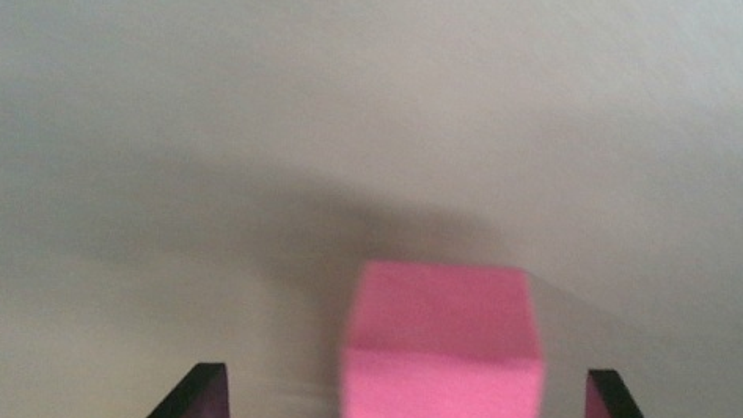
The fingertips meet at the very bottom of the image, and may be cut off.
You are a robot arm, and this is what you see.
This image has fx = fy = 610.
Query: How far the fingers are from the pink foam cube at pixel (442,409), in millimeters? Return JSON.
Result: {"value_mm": 10}
